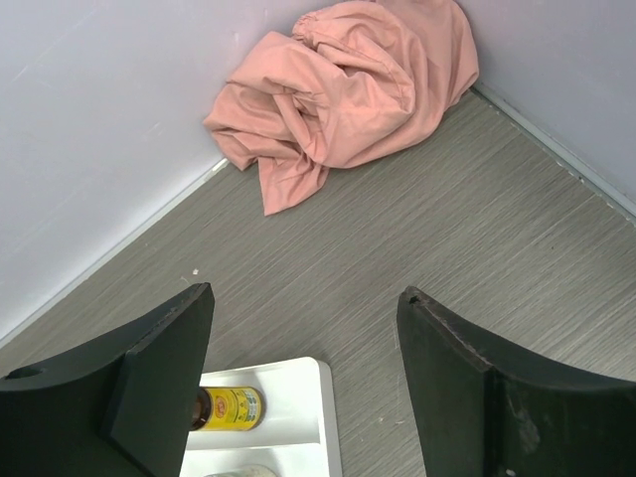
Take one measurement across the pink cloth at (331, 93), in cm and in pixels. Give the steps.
Real size ≈ 32.1 cm
Opposite edges: (221, 149), (469, 24)
Size in pixels = √((469 - 221)² + (149 - 24)²) = 278 px
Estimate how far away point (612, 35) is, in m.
0.310
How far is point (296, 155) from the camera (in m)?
0.526
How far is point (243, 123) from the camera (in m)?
0.522
